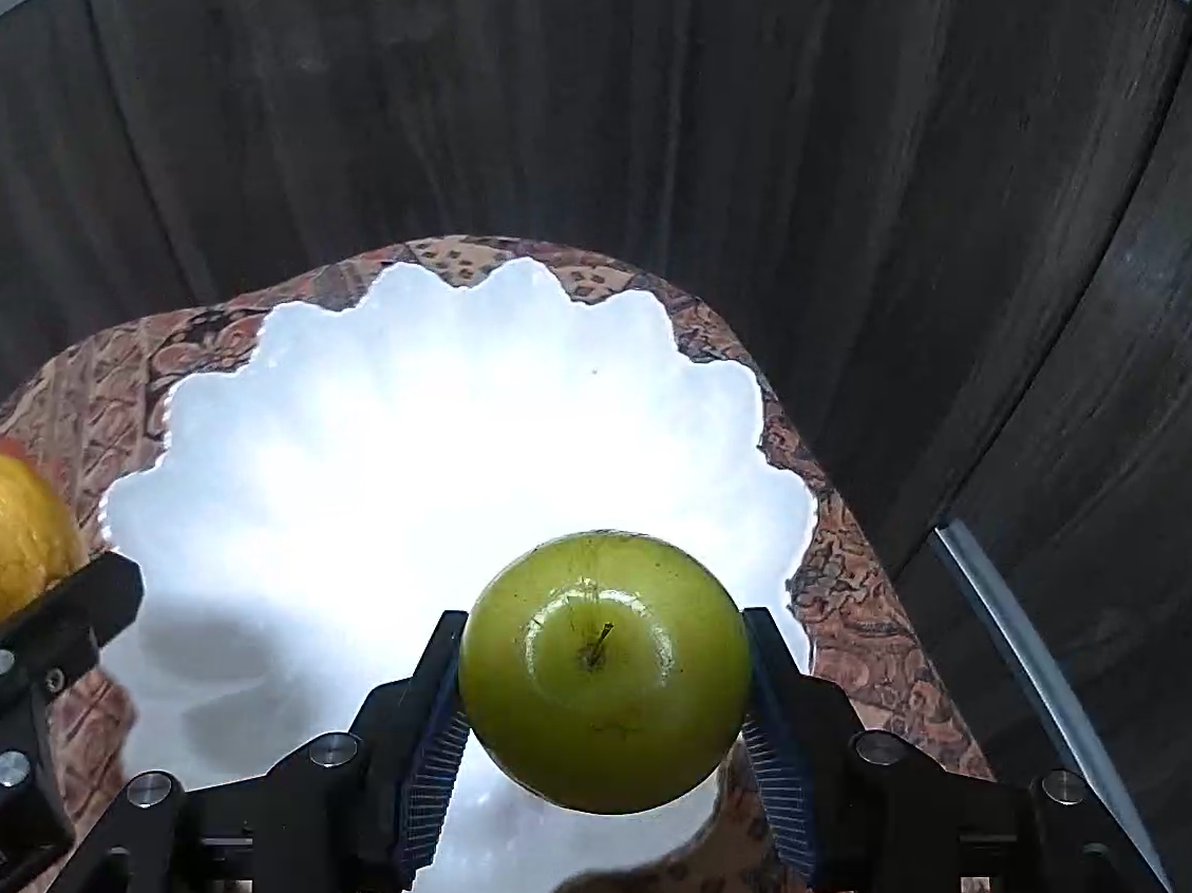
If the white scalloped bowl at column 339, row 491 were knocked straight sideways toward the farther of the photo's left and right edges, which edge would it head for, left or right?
right
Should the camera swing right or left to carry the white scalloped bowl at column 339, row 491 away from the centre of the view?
right
